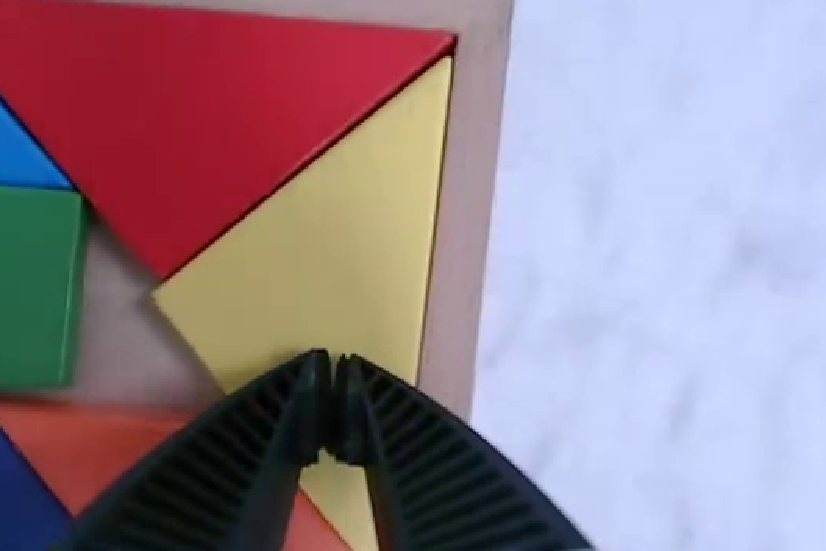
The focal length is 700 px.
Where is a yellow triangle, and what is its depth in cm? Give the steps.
Pixel: (331, 247)
Edges: (298, 175), (420, 325)
Apparent size = √((420 − 298)² + (325 − 175)²) = 193 px
Actual size ≈ 3.5 cm
Distance = focal length × actual size / apparent size = 700 × 3.5 / 193 = 12.7 cm
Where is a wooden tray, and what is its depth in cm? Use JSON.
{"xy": [486, 175], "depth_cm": 12.8}
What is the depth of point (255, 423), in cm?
11.1
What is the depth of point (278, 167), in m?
0.125
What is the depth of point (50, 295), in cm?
12.4
